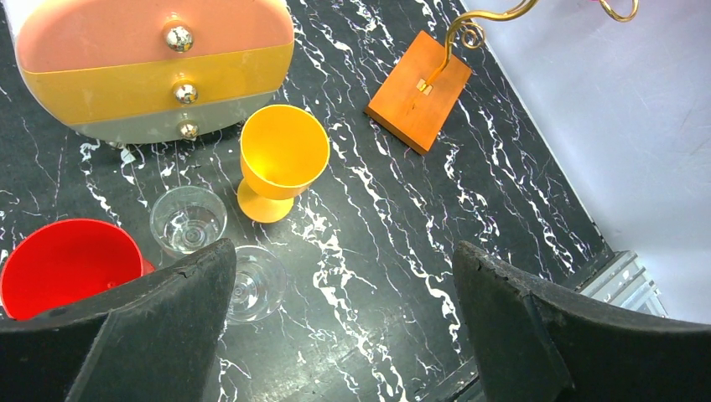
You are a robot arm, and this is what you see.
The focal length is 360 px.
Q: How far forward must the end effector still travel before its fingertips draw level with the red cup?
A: about 0.073 meters
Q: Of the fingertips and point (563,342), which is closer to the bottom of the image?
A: point (563,342)
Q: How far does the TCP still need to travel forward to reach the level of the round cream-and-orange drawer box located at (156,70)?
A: about 0.209 meters
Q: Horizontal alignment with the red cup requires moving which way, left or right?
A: left
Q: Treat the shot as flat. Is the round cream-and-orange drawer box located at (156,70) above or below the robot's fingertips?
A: above
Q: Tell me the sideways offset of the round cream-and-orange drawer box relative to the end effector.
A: left by 0.166 meters
